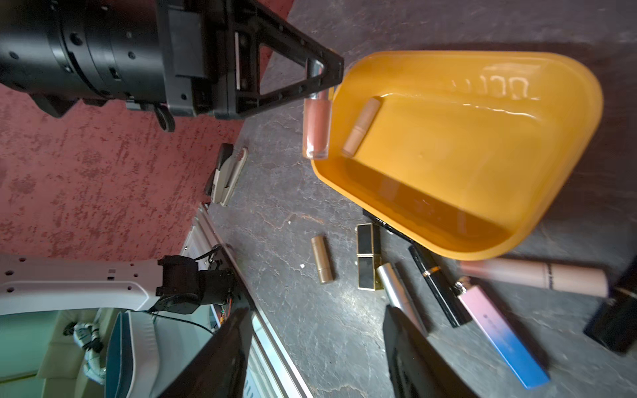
Along the approach direction, how far is the tan tube seen at 547,275 past the fingertips?
1. 70 millimeters
2. 8 millimeters
3. 34 millimeters
4. 17 millimeters
1
State the lateral offset of the tan tube seen at 547,275 with respect to the gripper tips.
1. left 184 millimeters
2. right 184 millimeters
2
